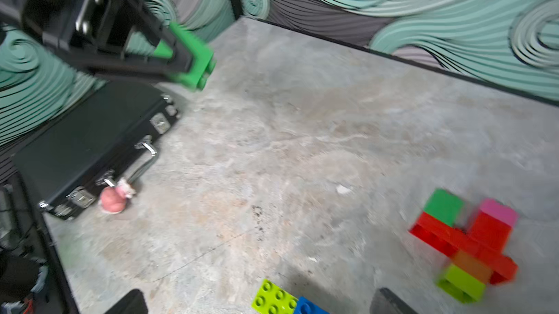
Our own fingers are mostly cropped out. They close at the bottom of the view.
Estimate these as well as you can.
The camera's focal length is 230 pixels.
(1) Check the distance from my fingertips to the dark green brick near <442, 205>.
A: 0.318 meters
B: 0.159 meters
Solution: A
(2) The small green lego brick near <273, 303> left of the gripper?
A: No
B: Yes
Solution: A
(3) What up/down adjustment of the end effector, in its own frame, centers it on the small green lego brick near <273, 303>?
A: up: 0.144 meters
B: down: 0.144 meters
Solution: B
